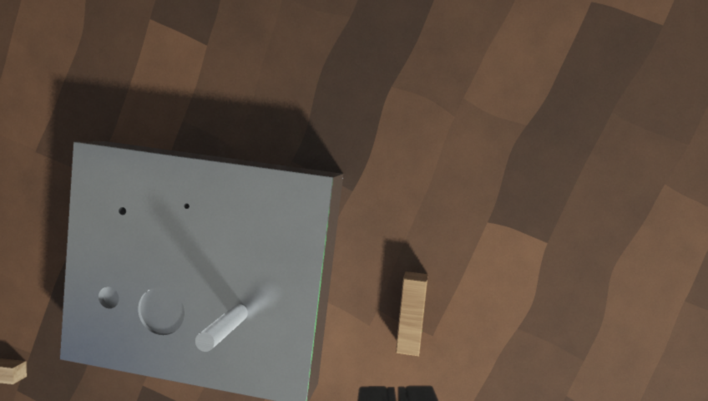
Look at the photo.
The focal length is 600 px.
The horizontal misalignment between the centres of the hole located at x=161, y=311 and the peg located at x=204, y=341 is 2.6 in.
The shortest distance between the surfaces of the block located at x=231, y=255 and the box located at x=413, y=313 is 2.4 in.
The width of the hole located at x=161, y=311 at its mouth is 1.5 in.
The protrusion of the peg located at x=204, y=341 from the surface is 2.7 in.
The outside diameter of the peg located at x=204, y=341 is 0.5 in.
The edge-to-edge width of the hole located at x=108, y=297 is 0.7 in.
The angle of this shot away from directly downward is 11°.
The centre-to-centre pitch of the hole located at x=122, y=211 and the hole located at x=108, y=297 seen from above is 2.8 in.
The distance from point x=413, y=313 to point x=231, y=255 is 5.8 in.
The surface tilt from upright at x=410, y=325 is 90°.
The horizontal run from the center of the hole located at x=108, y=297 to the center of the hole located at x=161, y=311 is 1.8 in.
